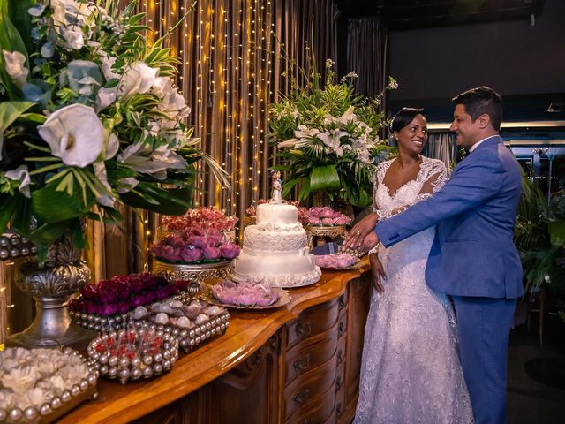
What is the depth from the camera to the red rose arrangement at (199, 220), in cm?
244.1
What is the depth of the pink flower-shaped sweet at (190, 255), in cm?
190.4
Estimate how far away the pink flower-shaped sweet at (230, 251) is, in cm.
200.6
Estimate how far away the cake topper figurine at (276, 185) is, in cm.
251.0
